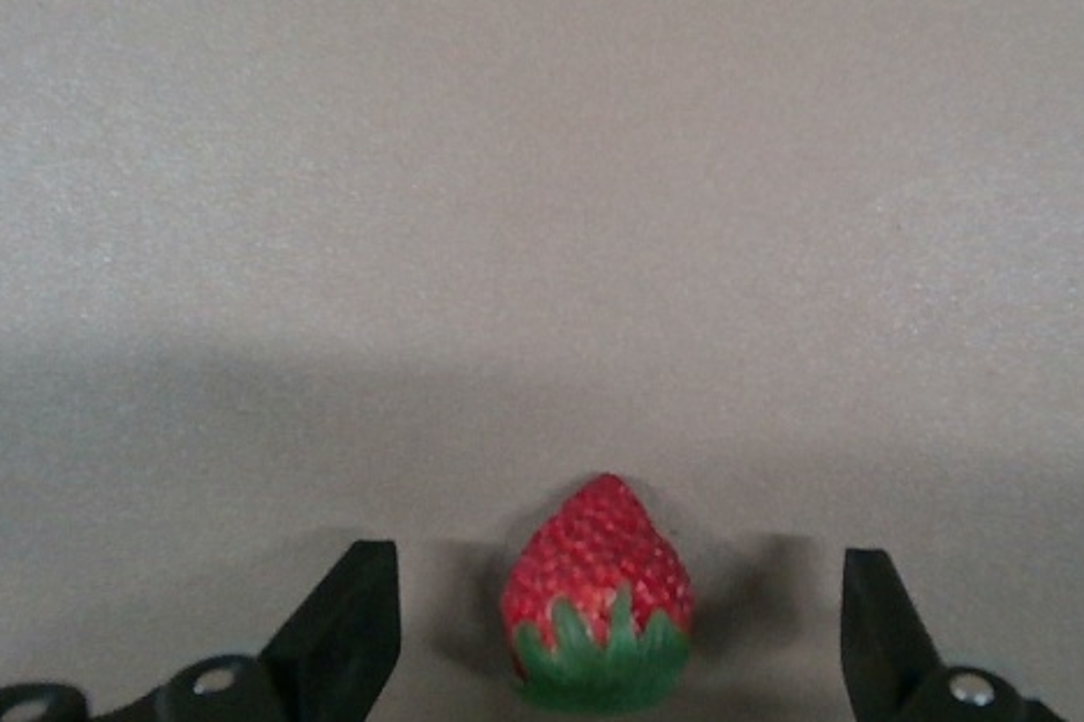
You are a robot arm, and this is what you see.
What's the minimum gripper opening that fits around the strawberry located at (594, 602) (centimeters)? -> 3.0
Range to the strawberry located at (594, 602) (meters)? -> 0.141
